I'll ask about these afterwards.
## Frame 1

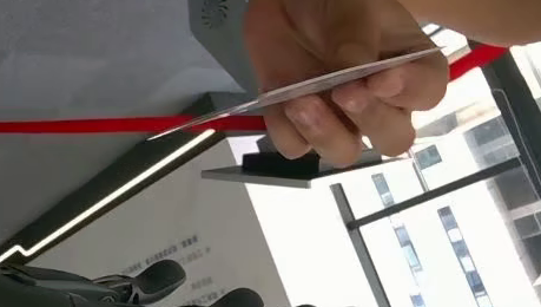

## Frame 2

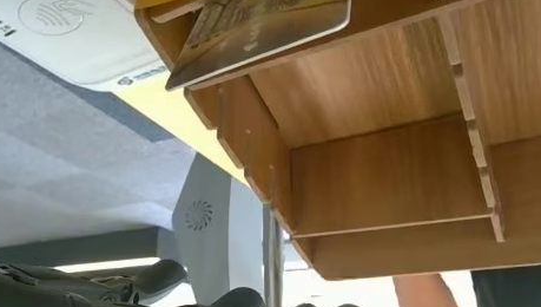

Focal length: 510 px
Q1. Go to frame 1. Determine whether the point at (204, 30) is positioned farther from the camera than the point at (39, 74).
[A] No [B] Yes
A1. A

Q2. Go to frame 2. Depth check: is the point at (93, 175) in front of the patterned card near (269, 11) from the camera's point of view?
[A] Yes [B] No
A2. B

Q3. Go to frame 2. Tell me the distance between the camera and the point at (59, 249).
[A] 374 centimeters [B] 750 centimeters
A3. A

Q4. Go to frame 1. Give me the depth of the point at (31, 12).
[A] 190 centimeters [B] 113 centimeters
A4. A

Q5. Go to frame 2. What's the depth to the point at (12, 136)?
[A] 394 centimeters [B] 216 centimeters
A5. B

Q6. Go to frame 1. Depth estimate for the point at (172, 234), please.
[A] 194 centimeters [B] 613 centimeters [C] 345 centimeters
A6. C

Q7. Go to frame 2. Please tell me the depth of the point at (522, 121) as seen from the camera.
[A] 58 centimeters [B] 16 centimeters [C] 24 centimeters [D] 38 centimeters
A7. C

